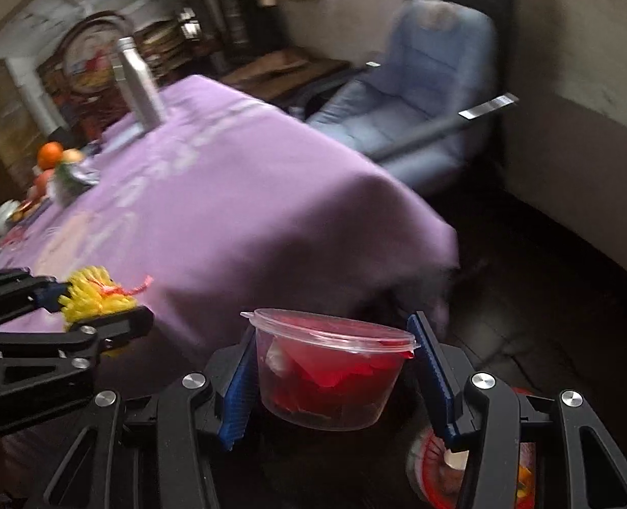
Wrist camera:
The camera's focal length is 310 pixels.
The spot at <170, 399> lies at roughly 2.8 in from the camera.
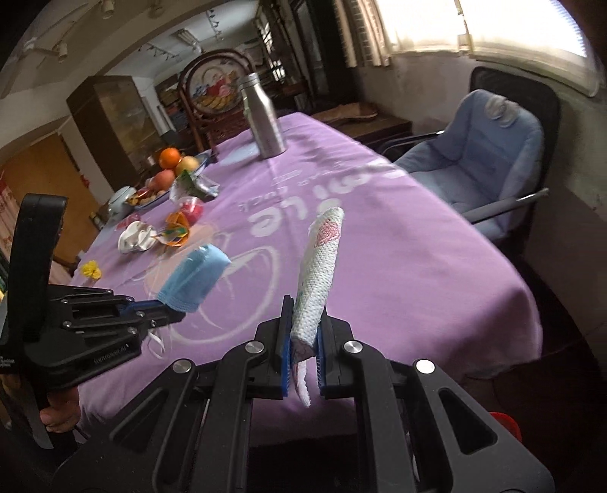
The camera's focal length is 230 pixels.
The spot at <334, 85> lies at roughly 59.7 in from the camera.
